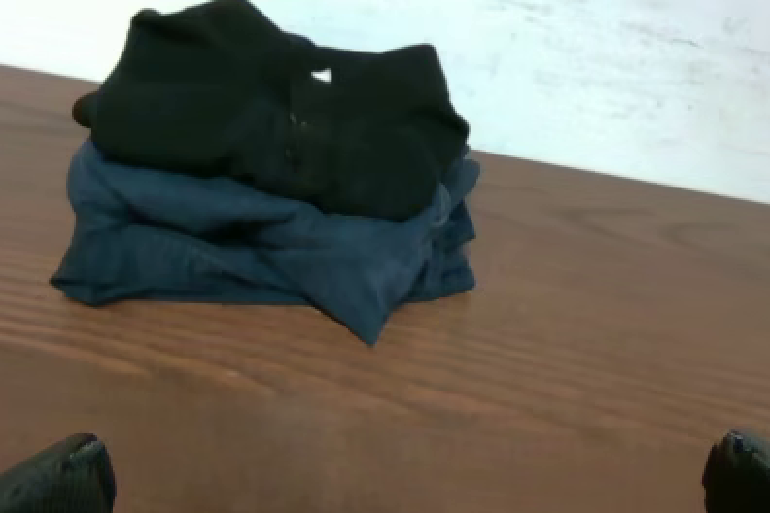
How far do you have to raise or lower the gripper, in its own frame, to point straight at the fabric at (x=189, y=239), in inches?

3.1 inches down

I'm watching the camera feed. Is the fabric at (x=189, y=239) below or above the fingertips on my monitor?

Above

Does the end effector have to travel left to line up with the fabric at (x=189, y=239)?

Yep

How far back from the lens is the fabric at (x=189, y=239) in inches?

13.7 inches

